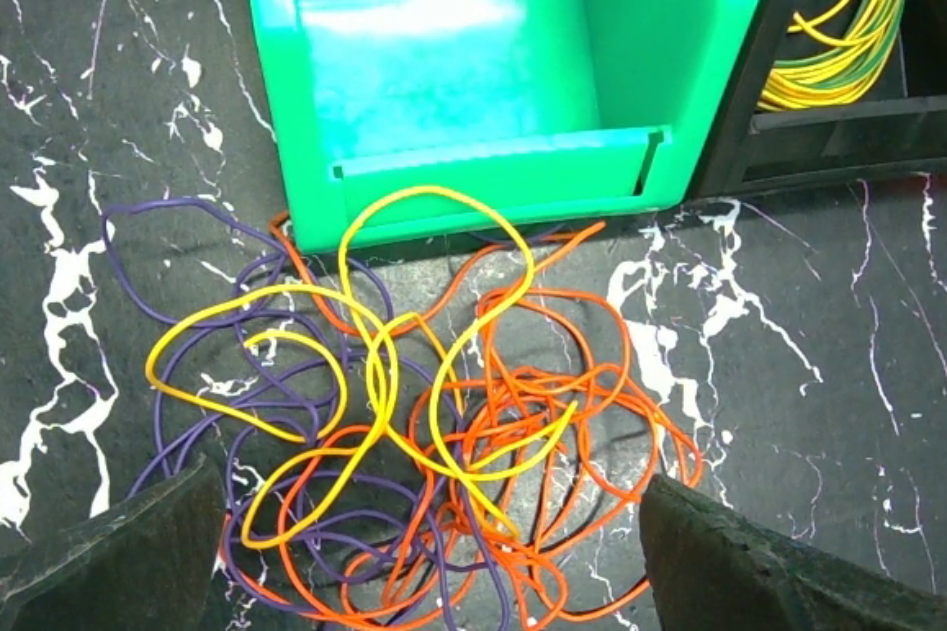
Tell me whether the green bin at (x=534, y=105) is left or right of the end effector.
Right
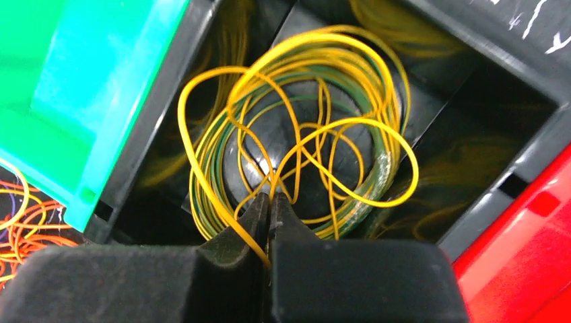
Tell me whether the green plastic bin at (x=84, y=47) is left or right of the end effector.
Left
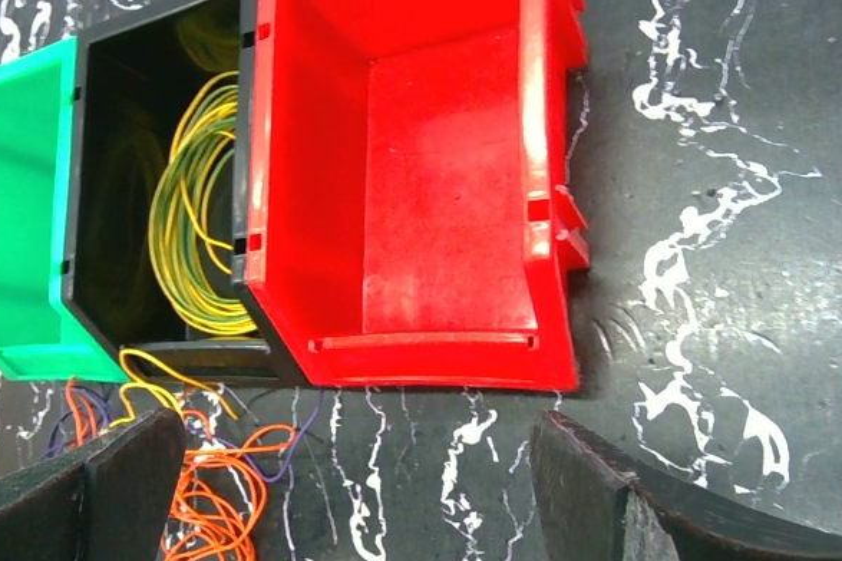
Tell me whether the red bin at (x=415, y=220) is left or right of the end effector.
Right
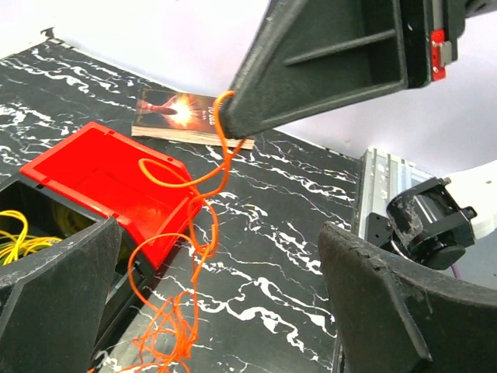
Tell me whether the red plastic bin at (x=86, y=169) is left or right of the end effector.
Left
